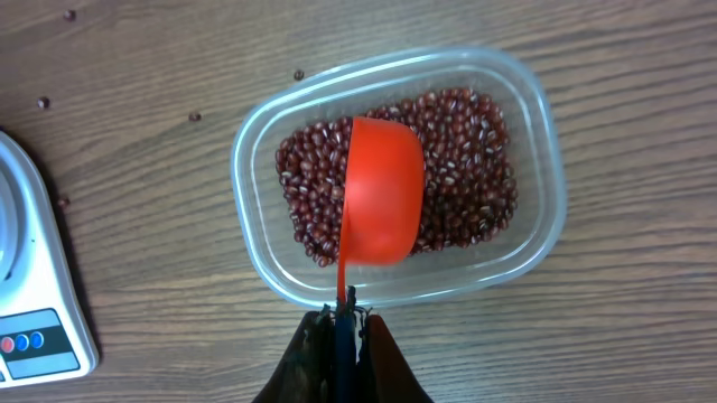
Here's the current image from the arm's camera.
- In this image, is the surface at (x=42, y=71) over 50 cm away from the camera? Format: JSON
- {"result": false}
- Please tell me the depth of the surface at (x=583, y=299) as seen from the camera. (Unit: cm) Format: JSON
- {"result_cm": 23.7}
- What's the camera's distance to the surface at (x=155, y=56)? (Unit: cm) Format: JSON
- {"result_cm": 26.5}
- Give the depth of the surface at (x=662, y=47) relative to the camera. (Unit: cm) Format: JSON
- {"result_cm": 21.7}
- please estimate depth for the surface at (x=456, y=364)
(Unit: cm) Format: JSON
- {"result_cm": 25.4}
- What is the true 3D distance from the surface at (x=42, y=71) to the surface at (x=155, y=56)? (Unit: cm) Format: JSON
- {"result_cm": 9.8}
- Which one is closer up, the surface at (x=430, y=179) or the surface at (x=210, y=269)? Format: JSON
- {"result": "surface at (x=430, y=179)"}
